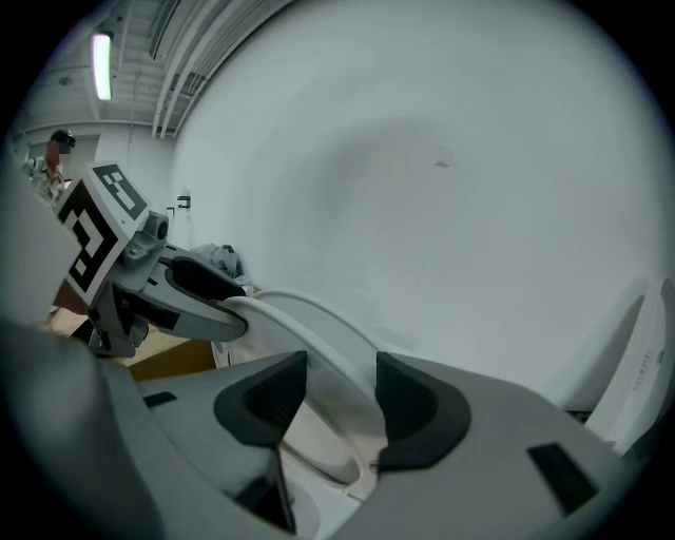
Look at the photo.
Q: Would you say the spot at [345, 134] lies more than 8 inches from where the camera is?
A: yes
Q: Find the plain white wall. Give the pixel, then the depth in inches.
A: [442, 158], 9.2 inches
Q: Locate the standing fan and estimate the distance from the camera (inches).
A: no standing fan visible
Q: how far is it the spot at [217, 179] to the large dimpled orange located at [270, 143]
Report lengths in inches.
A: no large dimpled orange visible
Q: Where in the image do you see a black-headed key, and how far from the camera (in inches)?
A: black-headed key not found
